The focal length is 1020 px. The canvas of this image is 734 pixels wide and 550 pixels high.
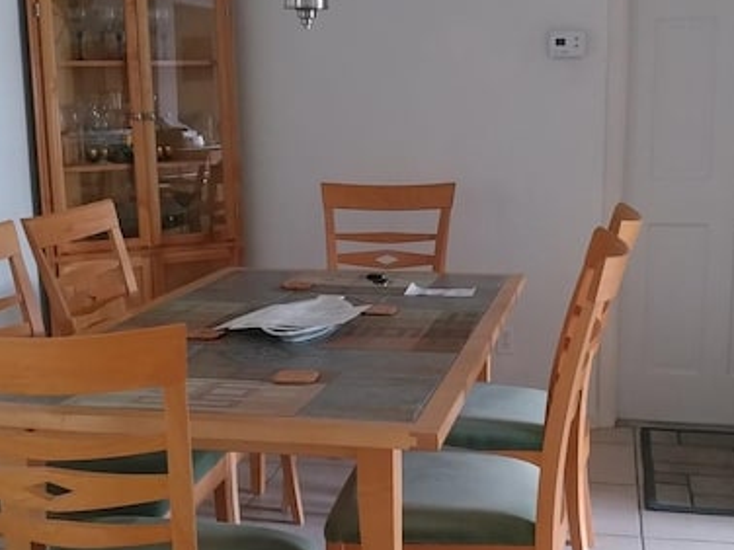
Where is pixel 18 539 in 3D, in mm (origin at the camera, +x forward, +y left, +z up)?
(1612, 549, -418)

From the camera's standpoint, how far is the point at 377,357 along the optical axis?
206cm

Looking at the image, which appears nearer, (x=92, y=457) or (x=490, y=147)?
(x=92, y=457)

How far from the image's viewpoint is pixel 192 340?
2.22 metres

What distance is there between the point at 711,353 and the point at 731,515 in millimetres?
937

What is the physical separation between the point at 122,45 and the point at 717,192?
2210 millimetres

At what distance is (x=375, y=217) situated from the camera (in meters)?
3.89

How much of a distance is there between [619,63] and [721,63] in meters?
0.37

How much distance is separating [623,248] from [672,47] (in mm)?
1952

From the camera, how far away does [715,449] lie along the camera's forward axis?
354 cm

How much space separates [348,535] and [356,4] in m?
2.39

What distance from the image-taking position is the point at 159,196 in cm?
379

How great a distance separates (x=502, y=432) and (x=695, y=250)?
5.44ft

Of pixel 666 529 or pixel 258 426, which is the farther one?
pixel 666 529

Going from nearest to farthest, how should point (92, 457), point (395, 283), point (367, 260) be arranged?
point (92, 457) < point (395, 283) < point (367, 260)

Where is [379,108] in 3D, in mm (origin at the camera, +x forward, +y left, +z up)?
(3843, -49, 624)

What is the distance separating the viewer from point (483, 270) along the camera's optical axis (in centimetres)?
384

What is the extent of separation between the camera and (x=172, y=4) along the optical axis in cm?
375

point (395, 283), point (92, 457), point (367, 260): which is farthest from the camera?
point (367, 260)

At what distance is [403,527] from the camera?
6.26 ft

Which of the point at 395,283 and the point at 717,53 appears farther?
the point at 717,53

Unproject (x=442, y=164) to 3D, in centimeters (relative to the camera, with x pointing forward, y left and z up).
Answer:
(381, -28, 41)

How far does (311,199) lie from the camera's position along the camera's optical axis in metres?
3.96
